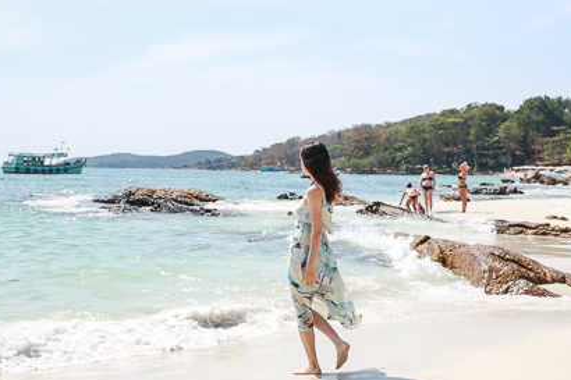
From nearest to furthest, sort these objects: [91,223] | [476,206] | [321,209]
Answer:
[321,209] → [91,223] → [476,206]

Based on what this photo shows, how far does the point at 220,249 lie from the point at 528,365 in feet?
33.2

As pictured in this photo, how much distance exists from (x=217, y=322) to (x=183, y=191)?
24.7 metres

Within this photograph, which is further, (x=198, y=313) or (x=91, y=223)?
(x=91, y=223)

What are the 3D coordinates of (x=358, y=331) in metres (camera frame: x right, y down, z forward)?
(0.78, 1.61, 7.40)

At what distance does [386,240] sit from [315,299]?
1098cm

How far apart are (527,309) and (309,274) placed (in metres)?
4.43

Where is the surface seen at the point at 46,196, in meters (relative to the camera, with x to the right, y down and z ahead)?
(-15.64, 0.50, 39.03)

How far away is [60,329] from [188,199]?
24255 mm

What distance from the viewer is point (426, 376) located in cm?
542

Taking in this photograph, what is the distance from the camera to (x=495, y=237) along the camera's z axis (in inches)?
749

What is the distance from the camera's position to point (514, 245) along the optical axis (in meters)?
17.0

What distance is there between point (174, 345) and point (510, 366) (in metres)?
3.20

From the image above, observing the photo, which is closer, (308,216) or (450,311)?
(308,216)

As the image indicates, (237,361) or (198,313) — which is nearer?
(237,361)

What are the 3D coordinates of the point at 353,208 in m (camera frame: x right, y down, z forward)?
(2.91, 0.81, 29.53)

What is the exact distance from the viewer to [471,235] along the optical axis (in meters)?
19.0

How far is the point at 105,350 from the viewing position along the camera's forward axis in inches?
250

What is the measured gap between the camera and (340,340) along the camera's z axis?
5.69 meters

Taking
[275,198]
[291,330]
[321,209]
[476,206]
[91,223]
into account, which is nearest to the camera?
[321,209]

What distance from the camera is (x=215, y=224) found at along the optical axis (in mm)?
22666

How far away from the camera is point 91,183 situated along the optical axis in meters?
70.1

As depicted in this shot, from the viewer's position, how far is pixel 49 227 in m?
18.4
